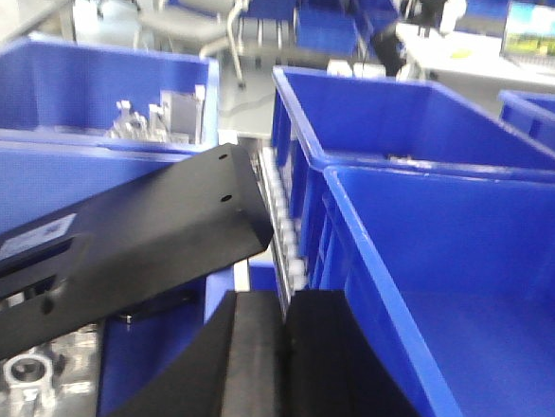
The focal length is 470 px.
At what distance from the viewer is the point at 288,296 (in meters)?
0.628

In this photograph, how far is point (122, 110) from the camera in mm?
884

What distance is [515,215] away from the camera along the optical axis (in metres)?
0.585

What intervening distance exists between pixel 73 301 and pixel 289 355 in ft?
0.925

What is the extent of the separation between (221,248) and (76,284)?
0.357ft

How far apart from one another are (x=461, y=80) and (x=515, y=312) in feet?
3.911

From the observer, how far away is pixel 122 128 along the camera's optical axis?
84.8 centimetres

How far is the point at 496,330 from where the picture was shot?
577 millimetres

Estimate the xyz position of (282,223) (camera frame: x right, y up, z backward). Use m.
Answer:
(0.008, -0.023, -0.740)

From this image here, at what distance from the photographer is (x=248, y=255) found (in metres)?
0.318

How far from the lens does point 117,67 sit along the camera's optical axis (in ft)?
2.895

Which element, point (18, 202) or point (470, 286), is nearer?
point (18, 202)

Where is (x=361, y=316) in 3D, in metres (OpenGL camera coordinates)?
(0.071, -0.091, -0.403)

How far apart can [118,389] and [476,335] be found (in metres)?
0.402

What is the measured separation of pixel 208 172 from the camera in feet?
1.373

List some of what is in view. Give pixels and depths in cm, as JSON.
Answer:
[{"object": "black panel", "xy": [125, 255], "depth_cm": 34.5}, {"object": "parts crate", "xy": [77, 74], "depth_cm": 87.9}]

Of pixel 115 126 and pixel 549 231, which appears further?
pixel 115 126

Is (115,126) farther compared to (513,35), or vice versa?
(513,35)
